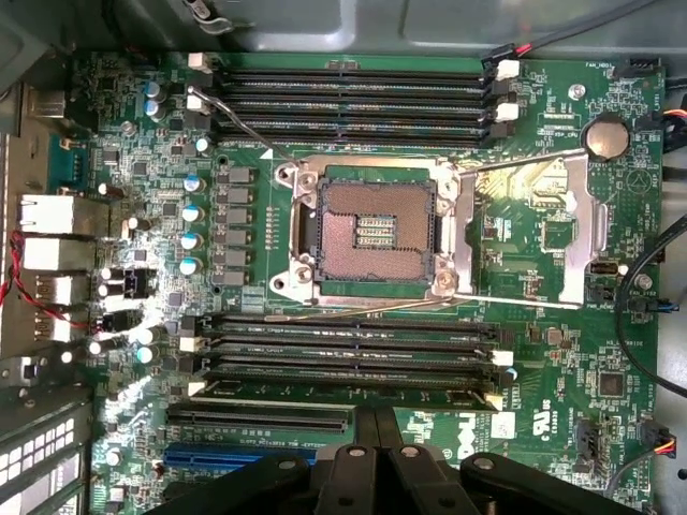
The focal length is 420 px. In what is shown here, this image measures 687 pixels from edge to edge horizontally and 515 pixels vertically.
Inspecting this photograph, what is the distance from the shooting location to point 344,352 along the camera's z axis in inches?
8.40

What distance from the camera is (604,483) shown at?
20.9cm

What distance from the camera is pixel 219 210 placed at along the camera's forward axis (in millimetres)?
217

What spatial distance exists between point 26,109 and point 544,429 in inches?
11.46

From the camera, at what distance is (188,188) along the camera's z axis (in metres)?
0.210

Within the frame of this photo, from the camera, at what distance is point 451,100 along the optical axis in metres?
0.210

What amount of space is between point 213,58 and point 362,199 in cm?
10.0

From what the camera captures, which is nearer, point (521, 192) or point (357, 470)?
point (357, 470)

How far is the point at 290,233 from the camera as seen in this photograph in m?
0.212

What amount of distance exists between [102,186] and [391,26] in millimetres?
159

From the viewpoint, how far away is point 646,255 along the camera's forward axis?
178 mm

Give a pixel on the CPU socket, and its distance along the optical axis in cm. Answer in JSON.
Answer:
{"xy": [373, 227], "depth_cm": 21.5}

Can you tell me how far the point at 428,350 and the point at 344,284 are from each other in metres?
0.053

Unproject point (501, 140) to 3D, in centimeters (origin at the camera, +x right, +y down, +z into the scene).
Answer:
(8.1, -6.2, 21.4)

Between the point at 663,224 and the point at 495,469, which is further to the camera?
the point at 663,224

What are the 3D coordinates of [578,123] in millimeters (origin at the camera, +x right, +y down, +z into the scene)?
(119, -70, 212)

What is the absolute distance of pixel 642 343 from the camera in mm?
209
